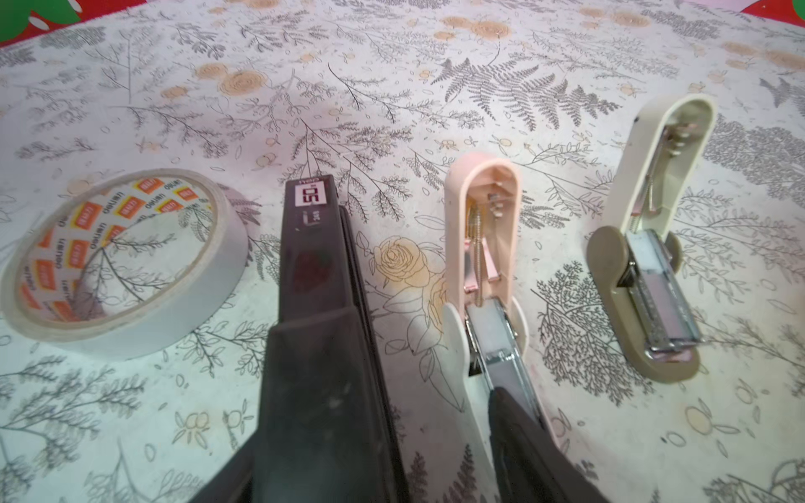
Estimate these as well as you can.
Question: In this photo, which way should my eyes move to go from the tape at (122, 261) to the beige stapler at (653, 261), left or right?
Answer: right

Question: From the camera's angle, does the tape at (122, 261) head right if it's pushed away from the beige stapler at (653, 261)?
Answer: no

